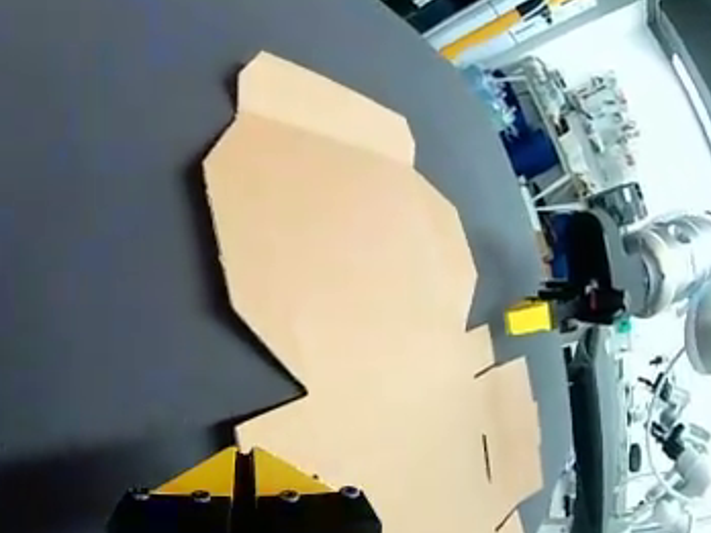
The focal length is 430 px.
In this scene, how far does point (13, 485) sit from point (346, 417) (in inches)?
5.72

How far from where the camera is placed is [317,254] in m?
0.213

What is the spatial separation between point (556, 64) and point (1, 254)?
5177 mm

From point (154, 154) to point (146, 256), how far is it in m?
0.045

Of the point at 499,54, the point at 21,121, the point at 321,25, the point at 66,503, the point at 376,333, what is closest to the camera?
the point at 66,503

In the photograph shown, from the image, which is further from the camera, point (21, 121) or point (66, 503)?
point (21, 121)

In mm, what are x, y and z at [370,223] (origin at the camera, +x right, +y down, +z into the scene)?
(10, -26, 264)

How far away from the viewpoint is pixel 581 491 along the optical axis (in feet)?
3.750

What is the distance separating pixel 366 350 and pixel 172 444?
0.387 feet

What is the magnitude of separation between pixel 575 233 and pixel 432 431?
0.271 meters

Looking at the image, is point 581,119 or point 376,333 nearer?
point 376,333

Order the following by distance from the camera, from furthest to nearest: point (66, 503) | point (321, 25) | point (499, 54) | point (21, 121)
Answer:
point (499, 54), point (321, 25), point (21, 121), point (66, 503)

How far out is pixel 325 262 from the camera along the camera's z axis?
0.216 m

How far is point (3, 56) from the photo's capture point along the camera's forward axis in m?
0.108

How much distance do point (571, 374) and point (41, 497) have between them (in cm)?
139.2

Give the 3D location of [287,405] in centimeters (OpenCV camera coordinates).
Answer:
(-2.7, 5.7, 16.8)

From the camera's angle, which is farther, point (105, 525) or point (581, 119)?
point (581, 119)

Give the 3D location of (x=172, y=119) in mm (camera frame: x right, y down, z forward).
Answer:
(-76, -65, 167)

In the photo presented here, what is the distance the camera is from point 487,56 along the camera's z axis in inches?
156.97

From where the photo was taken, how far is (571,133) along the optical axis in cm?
392.2

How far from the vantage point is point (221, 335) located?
0.508 ft

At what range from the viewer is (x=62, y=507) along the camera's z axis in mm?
88

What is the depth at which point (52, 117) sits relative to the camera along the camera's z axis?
0.121m
